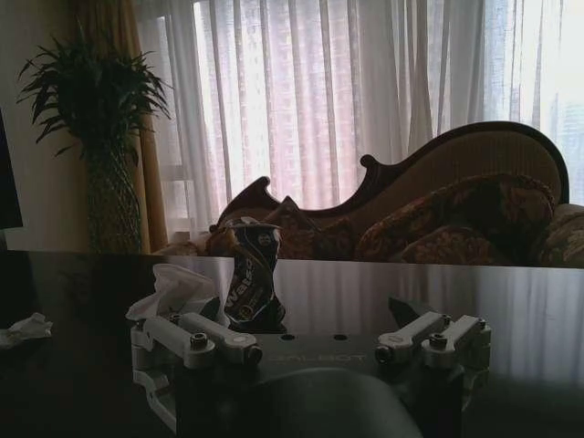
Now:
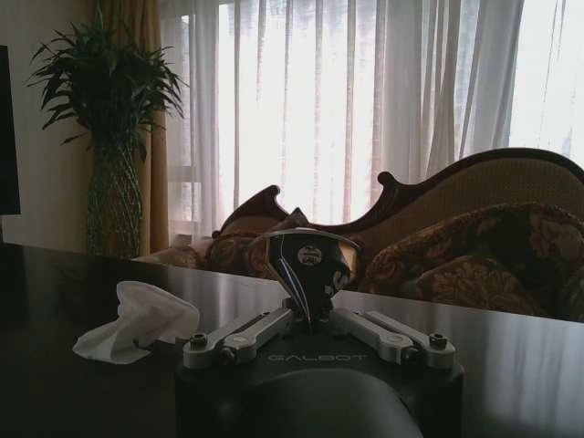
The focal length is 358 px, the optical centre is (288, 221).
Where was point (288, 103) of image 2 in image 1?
[270, 96]
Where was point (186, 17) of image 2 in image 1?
[163, 21]
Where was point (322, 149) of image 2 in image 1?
[307, 137]
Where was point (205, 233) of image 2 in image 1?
[202, 228]
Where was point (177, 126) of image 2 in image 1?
[165, 127]
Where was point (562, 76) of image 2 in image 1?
[527, 48]
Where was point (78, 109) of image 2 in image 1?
[68, 120]
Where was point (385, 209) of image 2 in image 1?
[369, 189]
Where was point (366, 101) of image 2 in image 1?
[344, 88]
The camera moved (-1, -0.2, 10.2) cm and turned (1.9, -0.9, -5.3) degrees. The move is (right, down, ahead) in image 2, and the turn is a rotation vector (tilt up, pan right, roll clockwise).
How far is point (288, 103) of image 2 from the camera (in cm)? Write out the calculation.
Match in image 1: (270, 96)
Lens distortion: small
Without the rotation = (270, 96) rotated by (-1.9, 0.9, 5.3) degrees = (287, 108)
Parallax in y = 108 − 103 = 5 px, too small to triangulate
Depth by eye ≈ 231.4 cm
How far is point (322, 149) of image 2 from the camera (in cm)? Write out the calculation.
Match in image 1: (307, 137)
Lens distortion: small
Without the rotation = (307, 137) rotated by (-1.9, 0.9, 5.3) degrees = (320, 152)
Parallax in y = 152 − 149 = 3 px, too small to triangulate
Depth by eye ≈ 226.9 cm
